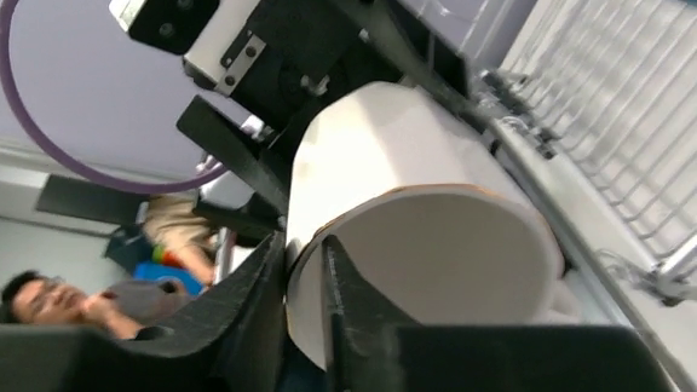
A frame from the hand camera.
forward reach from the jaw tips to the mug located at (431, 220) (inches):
0.9
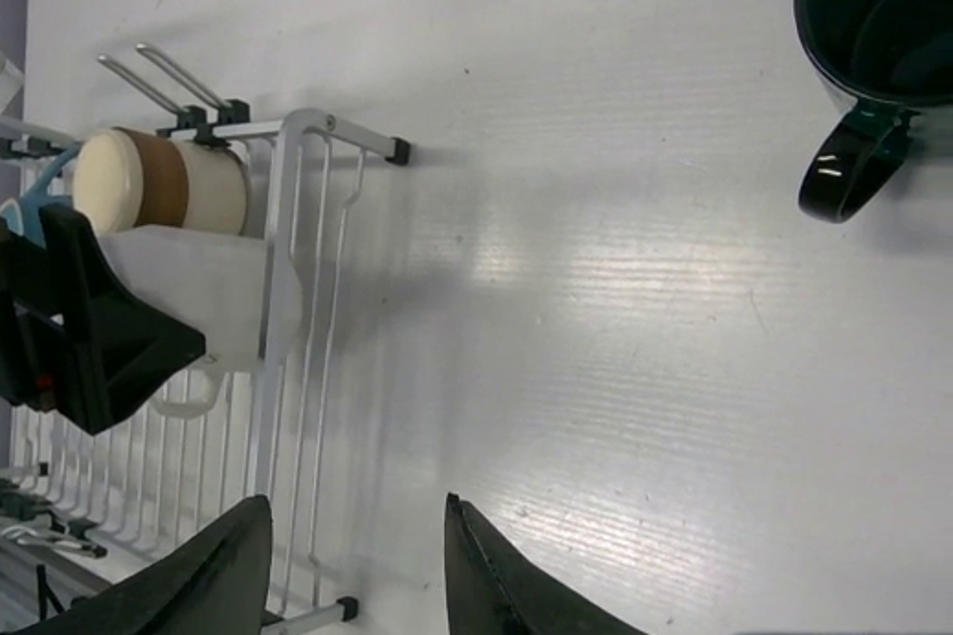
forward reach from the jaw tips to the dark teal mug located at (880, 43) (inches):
8.8
